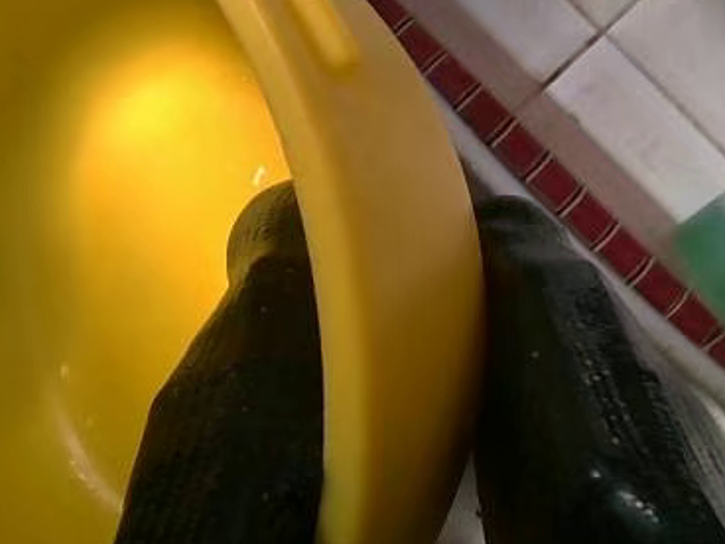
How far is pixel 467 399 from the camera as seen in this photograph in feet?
0.235

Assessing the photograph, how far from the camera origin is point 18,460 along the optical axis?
5.73 inches

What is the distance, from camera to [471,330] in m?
0.072

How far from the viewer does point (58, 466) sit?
0.484ft

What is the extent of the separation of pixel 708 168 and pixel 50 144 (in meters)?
0.323

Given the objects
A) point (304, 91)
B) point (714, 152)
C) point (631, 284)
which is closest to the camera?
point (304, 91)

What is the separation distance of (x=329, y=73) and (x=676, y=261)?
0.315 metres

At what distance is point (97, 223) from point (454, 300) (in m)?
0.093

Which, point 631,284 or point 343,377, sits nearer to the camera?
point 343,377

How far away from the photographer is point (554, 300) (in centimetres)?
7.0

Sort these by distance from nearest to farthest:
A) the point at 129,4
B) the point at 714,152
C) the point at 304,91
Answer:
1. the point at 304,91
2. the point at 129,4
3. the point at 714,152

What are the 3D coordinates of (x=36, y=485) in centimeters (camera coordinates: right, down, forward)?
(-5.9, 3.9, 14.5)

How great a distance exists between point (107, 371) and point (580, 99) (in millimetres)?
296

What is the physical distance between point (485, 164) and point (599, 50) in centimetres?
11.5

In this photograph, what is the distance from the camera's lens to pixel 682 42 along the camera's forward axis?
0.356 metres

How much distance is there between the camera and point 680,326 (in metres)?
0.327

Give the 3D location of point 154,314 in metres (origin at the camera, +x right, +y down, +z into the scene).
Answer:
(-0.037, 0.007, 0.142)

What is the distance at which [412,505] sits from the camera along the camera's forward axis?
0.065 meters

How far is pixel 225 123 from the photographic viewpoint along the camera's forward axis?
0.423 feet

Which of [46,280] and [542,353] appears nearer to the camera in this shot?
[542,353]

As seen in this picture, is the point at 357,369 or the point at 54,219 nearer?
the point at 357,369

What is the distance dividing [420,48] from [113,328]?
0.684 feet

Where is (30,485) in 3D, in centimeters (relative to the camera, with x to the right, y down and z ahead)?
(-6.0, 3.8, 14.5)
